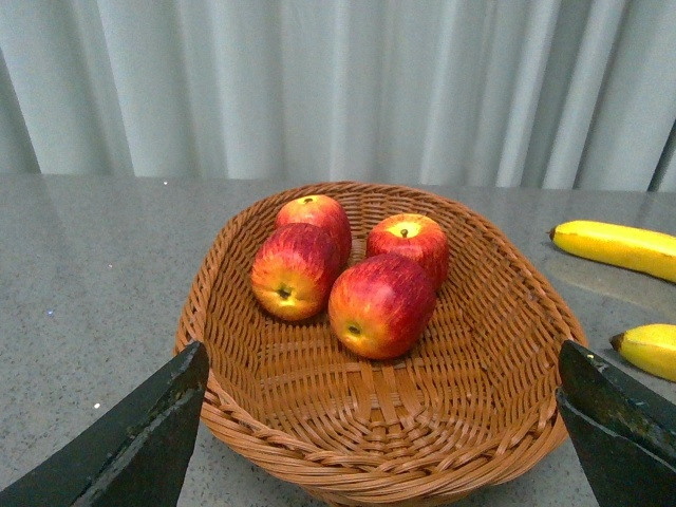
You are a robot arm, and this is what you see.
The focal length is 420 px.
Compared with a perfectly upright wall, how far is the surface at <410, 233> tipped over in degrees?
Roughly 82 deg
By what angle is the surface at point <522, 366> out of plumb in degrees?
Roughly 31 deg
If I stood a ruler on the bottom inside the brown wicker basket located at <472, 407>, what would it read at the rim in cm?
Roughly 6 cm
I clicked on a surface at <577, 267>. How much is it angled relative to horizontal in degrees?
Roughly 0 deg
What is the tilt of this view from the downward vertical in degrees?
Roughly 61 deg
